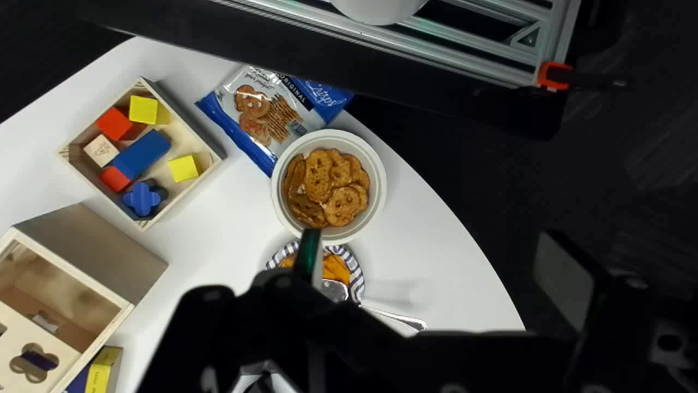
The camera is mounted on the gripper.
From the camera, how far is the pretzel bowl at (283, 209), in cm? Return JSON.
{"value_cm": 52.7}
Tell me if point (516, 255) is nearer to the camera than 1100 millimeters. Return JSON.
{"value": false}
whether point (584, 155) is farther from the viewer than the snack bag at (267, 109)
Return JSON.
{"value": true}
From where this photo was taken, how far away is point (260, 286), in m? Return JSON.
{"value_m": 0.115}
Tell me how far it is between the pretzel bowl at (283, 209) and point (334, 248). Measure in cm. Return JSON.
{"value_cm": 10.0}
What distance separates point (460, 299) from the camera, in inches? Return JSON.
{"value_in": 25.2}
